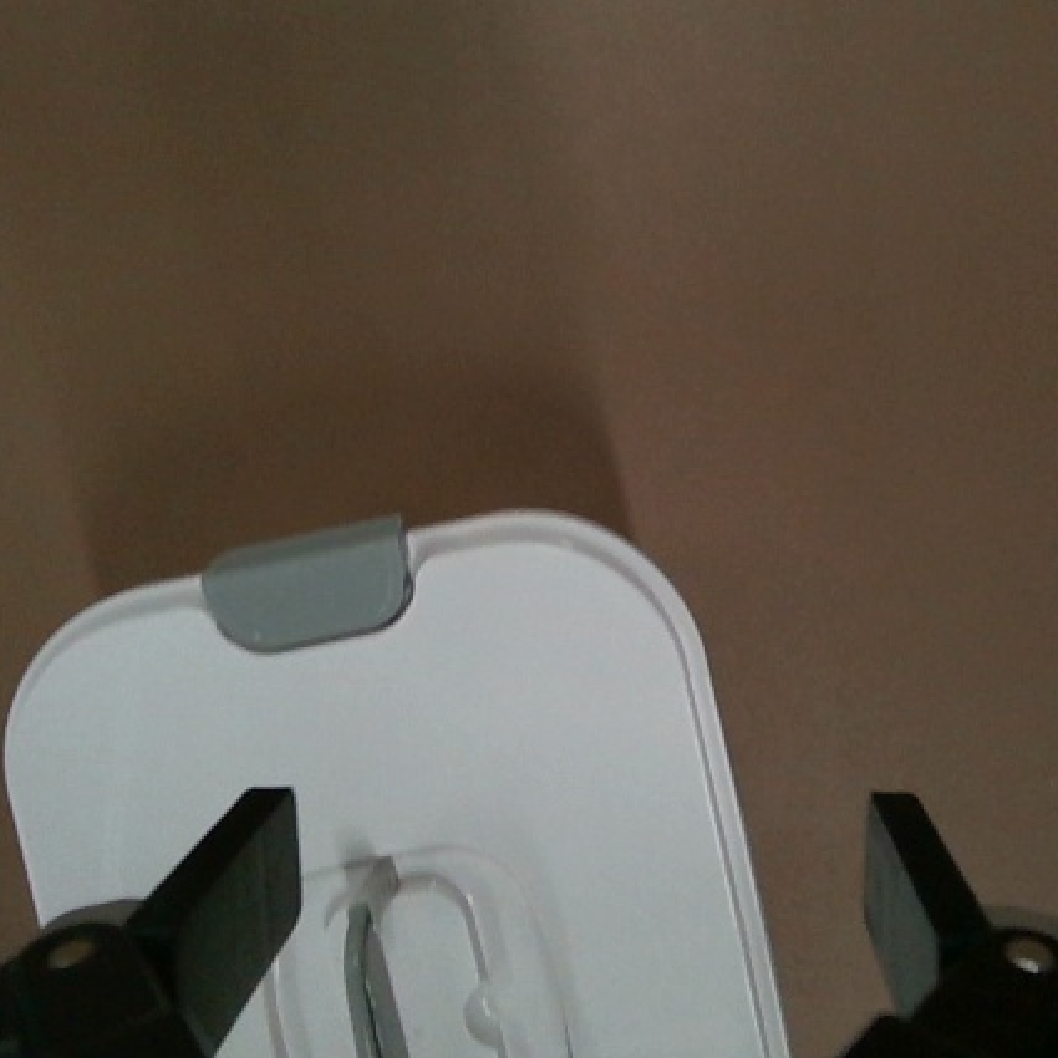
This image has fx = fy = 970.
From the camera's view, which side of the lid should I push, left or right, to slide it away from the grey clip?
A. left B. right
A
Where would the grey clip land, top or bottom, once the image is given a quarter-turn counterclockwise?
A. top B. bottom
B
